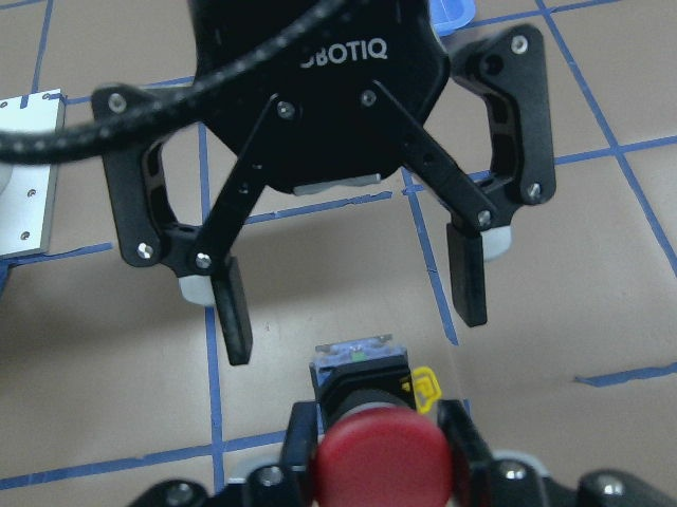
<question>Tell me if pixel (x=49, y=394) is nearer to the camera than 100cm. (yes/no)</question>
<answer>yes</answer>
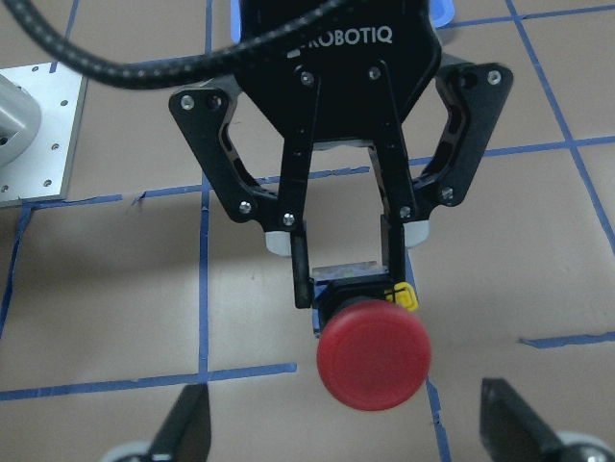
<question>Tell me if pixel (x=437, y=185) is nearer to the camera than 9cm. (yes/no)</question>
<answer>no</answer>
